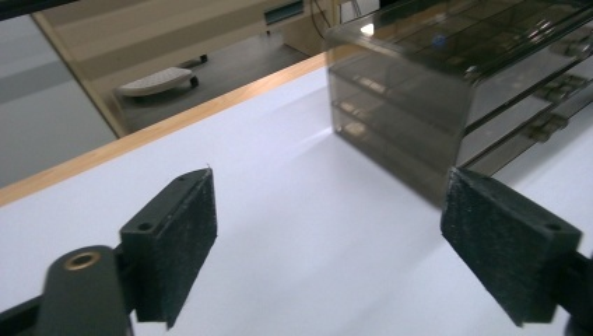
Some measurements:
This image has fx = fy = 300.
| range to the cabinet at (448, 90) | 16.6 centimetres. |
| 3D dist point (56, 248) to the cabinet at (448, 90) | 32.0 centimetres. |
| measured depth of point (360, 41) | 21.3 centimetres. |
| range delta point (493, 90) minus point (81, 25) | -90.6 centimetres. |
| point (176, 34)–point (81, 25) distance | 32.5 centimetres. |
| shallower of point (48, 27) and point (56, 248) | Point (56, 248). |
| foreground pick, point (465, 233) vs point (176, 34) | Point (465, 233). |
